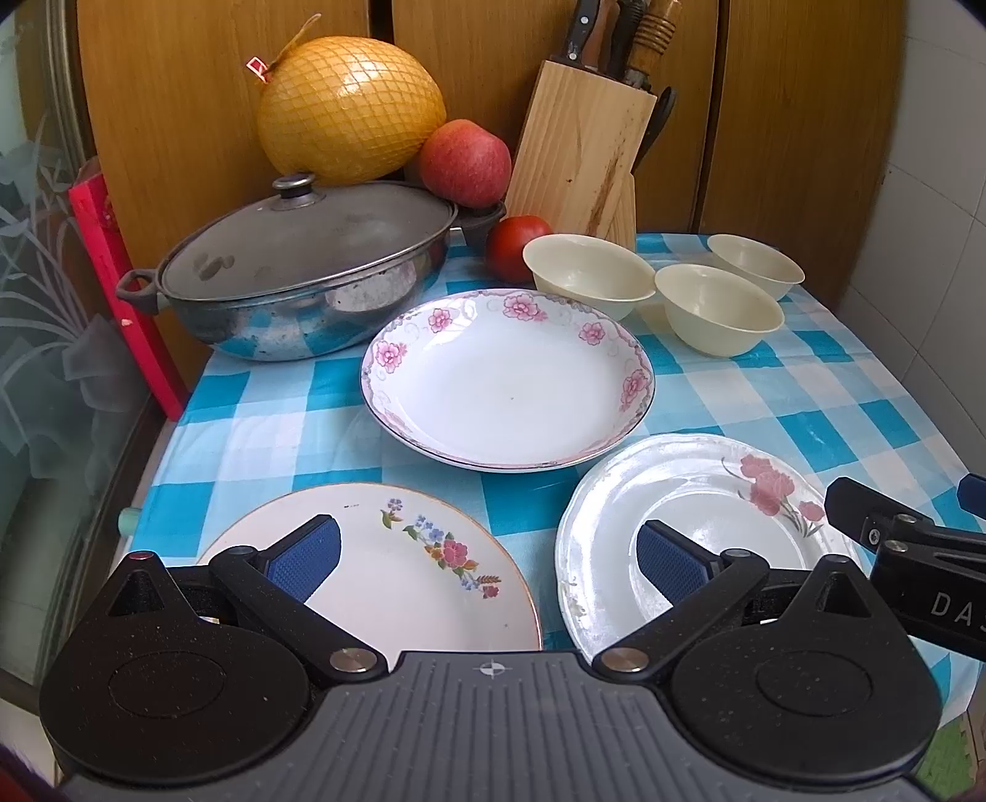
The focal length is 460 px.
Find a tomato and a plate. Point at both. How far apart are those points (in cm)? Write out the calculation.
Tomato: pixel (508, 237), depth ≈ 38.9 cm
Plate: pixel (487, 380), depth ≈ 30.8 cm
Offset in the image plane ≈ 13.6 cm
Depth offset = 38.9 − 30.8 = 8.1 cm
Straight-line distance = √(offset in the image plane² + depth offset²) = √(13.6² + 8.1²) = 15.8 cm
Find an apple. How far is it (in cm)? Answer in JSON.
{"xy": [463, 163], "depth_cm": 33.1}
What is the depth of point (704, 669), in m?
0.054
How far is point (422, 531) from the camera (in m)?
0.216
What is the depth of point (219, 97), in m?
0.343
